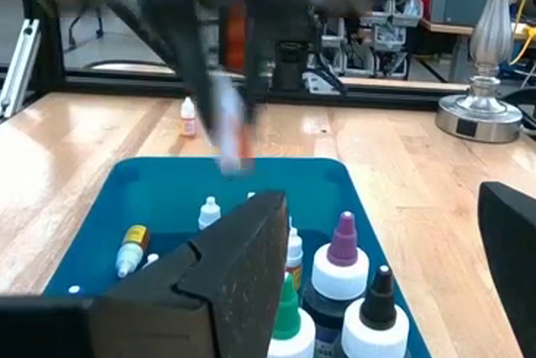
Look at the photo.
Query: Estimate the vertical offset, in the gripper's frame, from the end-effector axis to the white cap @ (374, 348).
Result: Shift 0.097 m down.
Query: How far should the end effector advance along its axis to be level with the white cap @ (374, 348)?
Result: Approximately 0.048 m.
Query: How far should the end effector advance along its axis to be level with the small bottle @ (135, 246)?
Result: Approximately 0.202 m.
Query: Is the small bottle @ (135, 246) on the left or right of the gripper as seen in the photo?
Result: It's left for the small bottle @ (135, 246).
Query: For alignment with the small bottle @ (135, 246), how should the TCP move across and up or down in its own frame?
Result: You'd move 0.163 m left and 0.159 m down.
